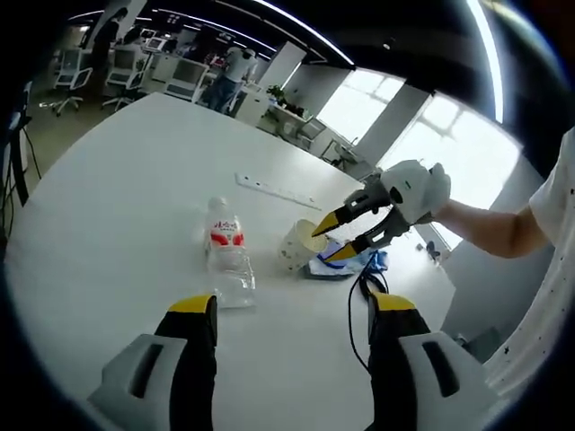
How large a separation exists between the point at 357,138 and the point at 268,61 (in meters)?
3.973

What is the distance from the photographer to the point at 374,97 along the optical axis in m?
3.045

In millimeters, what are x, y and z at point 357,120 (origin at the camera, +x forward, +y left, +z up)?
(3328, -1303, 1874)

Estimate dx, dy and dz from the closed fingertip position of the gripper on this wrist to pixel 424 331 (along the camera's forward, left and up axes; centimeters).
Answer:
(-6.6, -6.3, -0.4)

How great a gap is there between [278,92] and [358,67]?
7.445ft

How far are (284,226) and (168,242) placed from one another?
251mm

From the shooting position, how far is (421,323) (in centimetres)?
6.5

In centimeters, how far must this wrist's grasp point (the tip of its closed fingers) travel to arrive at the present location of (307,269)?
24.1

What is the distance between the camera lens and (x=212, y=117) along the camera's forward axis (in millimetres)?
703

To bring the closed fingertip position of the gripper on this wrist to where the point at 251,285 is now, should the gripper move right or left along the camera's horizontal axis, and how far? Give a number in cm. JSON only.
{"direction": "left", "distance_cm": 4.7}

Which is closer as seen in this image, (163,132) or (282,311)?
(282,311)

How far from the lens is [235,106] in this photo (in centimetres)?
260.1

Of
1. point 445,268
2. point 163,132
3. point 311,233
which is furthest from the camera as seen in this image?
point 445,268

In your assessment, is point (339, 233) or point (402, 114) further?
point (402, 114)

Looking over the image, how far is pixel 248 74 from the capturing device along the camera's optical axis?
2032mm

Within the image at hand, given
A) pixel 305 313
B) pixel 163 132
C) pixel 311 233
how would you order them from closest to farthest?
pixel 305 313 < pixel 311 233 < pixel 163 132

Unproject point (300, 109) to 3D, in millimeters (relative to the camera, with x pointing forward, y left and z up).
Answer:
(3432, -165, 2129)

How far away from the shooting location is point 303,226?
1.030ft

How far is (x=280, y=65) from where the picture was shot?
14.370 feet

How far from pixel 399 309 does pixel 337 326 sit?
250mm

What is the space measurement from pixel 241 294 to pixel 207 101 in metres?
2.809

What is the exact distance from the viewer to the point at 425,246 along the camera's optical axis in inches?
55.05

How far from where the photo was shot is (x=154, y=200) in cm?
25.3

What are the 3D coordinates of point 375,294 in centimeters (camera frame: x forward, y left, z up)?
(10.1, -5.1, -5.0)

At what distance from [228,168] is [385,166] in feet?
9.252

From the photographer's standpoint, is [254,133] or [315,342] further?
[254,133]

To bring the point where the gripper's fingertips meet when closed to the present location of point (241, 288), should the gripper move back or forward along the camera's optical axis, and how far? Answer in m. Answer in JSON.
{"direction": "forward", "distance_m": 0.082}
